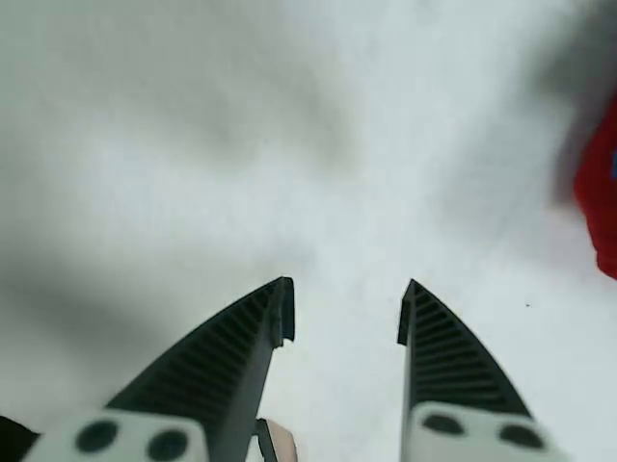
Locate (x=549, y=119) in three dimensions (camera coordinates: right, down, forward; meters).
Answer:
(0.076, -0.037, 0.143)

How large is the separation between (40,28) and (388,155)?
11.9 cm

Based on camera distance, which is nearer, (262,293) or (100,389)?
(262,293)

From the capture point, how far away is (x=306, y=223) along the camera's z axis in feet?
0.531

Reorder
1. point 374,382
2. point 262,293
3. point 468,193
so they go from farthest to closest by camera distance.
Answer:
point 374,382, point 468,193, point 262,293

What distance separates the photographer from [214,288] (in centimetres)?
17.5

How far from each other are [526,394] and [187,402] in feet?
0.539

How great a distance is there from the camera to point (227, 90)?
0.467ft

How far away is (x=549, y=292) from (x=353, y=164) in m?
0.093

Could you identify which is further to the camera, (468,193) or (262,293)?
(468,193)

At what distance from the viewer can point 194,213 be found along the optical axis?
0.162m

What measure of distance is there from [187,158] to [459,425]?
0.120 meters

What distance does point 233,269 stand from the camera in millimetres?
171

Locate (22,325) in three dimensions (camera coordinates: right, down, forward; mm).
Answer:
(-126, 41, 186)

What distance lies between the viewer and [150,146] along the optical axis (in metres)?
0.151

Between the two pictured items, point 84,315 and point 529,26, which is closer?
point 529,26

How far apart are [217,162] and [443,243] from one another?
0.088 m

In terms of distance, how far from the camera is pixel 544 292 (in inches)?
6.71

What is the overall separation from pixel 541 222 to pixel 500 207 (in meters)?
0.016

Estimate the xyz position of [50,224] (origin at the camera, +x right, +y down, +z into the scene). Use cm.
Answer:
(-10.1, -0.3, 16.6)

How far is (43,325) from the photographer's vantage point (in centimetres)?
18.6

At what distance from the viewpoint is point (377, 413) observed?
20.1 centimetres

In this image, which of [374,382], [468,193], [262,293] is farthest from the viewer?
[374,382]
